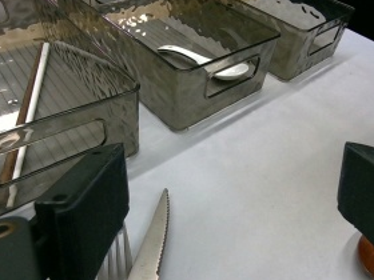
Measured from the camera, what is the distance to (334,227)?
0.242 metres

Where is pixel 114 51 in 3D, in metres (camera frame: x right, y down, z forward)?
(-0.081, -0.100, 0.332)

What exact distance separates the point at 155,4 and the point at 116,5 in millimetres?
63

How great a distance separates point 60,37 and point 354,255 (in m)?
0.376

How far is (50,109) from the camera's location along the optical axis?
312 mm

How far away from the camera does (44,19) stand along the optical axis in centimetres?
37.3

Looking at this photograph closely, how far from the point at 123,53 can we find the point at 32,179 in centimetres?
16.0

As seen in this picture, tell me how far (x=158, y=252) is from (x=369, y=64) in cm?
45.4

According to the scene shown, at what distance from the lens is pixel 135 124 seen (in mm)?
254

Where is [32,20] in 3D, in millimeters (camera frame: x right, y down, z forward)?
(-198, -155, 389)

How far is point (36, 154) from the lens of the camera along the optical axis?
271 millimetres

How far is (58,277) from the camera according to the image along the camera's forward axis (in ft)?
0.230

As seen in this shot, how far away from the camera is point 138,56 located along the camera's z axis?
0.294m

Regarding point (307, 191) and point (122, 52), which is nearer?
point (307, 191)

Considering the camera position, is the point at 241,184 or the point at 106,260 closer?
the point at 106,260

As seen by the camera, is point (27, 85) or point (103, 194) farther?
point (27, 85)

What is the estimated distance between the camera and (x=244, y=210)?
9.79 inches

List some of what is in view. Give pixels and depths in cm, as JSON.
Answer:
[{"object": "serrated knife", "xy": [153, 244], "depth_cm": 21.4}, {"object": "fork", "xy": [115, 264], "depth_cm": 20.8}]
